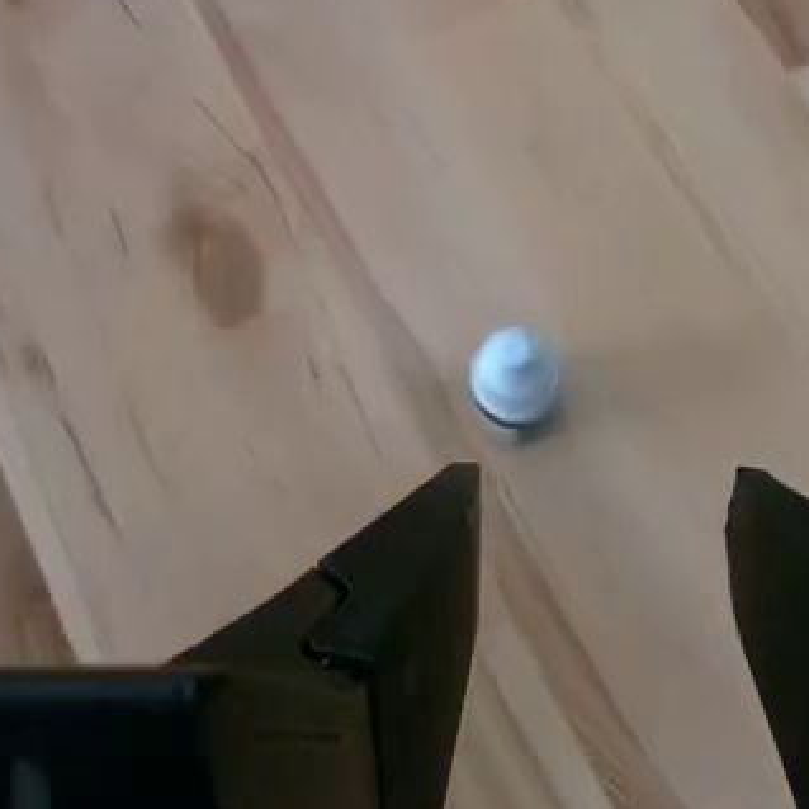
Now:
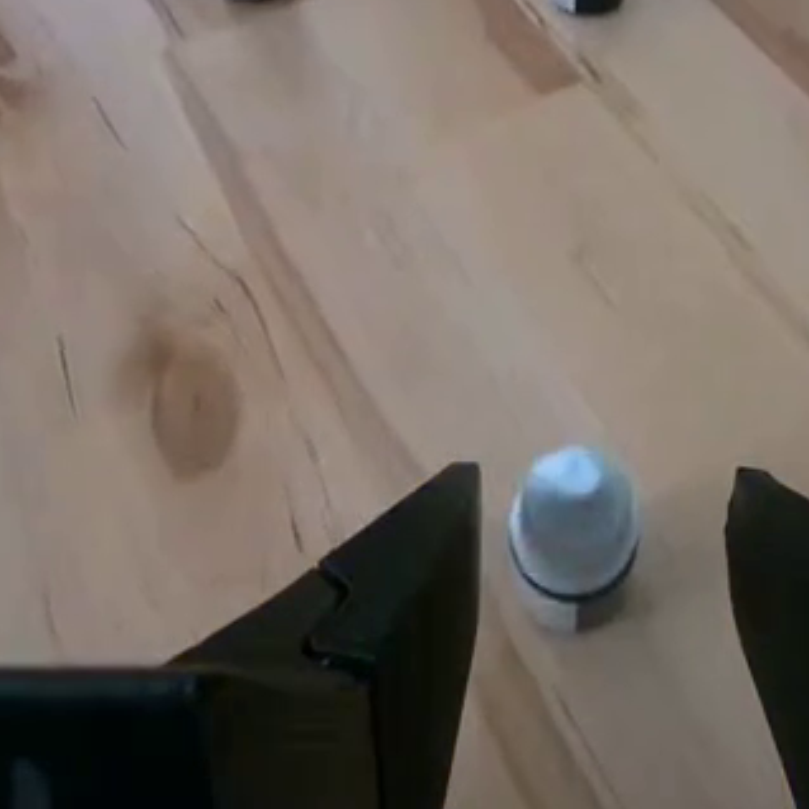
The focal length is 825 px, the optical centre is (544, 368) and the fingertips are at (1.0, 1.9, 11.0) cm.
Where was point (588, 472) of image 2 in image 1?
[527, 349]
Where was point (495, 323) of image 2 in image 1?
[462, 204]
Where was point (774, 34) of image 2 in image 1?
out of view
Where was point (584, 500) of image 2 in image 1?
[525, 365]
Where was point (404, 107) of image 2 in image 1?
[386, 0]
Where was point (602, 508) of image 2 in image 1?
[538, 368]
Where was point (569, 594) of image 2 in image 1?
[512, 422]
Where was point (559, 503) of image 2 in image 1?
[506, 367]
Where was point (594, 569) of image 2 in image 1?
[531, 405]
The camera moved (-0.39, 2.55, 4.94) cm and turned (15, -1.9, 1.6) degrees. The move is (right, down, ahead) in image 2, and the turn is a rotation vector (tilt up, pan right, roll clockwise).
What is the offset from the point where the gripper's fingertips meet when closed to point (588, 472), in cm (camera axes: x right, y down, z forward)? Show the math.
Same point in image 1: (527, 349)
Lens distortion: small
Corrected for the turn = (527, 349) rotated by (-15, 1.9, -1.6) degrees = (557, 569)
Shift in y = 569 - 472 = 97 px
Pixels from centre = 569 - 368 = 201 px
Depth = (focal length · move down - pixels from centre · move ahead) / shift = (825 · 2.55 - 201 · 4.94) / 97 = (2103.75 - 992.94) / 97 = 1110.81 / 97 = 11.5 cm
Right of the camera = (x - centre x) · depth / focal length = (588 - 544) · 11.5 / 825 = 0.6 cm
Down from the camera = (y - centre y) · depth / focal length = (472 - 368) · 11.5 / 825 = 1.4 cm
Offset = (right, down, depth) - fingertips = (0.6, 1.4, 11.5) - (1.0, 1.9, 11.0) = (-0.4, -0.5, 0.5) cm
Would the fingertips close on that exact spot? maybe
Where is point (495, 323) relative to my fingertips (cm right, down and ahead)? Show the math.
Same point in image 1: (462, 204)
Lens distortion: small
Corrected for the turn = (462, 204) rotated by (-15, 1.9, -1.6) degrees = (489, 424)
Shift in y = 424 - 323 = 101 px
Pixels from centre = 424 - 368 = 56 px
Depth = (focal length · move down - pixels from centre · move ahead) / shift = (825 · 2.55 - 56 · 4.94) / 101 = (2103.75 - 276.64) / 101 = 1827.11 / 101 = 18.1 cm
Right of the camera = (x - centre x) · depth / focal length = (495 - 544) · 18.1 / 825 = -1.1 cm
Down from the camera = (y - centre y) · depth / focal length = (323 - 368) · 18.1 / 825 = -1.0 cm
Offset = (right, down, depth) - fingertips = (-1.1, -1.0, 18.1) - (1.0, 1.9, 11.0) = (-2.1, -2.9, 7.1) cm
Would the fingertips close on that exact spot? no
